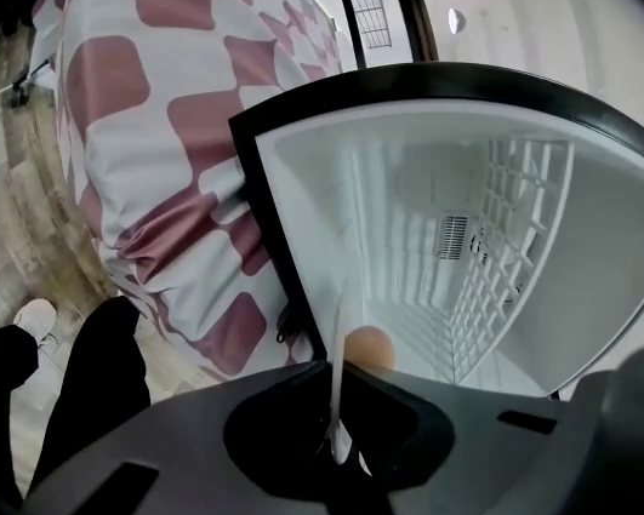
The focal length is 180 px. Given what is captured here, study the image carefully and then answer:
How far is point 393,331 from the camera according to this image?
348 mm

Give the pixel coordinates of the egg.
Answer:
[370, 349]

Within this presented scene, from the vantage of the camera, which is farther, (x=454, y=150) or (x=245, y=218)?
(x=454, y=150)

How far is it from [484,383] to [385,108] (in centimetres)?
40.9

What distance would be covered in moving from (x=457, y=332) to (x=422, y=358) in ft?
0.270

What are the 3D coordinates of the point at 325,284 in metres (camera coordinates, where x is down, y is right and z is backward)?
(0.034, 0.004, -0.229)

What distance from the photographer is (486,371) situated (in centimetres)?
22.0

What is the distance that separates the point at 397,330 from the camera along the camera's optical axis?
0.349m

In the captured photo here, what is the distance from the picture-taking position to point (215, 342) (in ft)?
0.454

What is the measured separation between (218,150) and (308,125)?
0.084 metres

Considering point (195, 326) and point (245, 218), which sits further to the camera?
point (245, 218)

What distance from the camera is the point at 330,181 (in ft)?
0.719

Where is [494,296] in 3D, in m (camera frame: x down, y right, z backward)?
(0.044, 0.214, -0.171)

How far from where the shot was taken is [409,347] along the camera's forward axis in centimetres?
31.0

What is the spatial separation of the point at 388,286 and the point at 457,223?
19.7 centimetres

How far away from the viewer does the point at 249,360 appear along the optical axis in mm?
172

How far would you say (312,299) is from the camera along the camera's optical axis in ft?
0.660

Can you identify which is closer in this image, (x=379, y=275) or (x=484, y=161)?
(x=484, y=161)
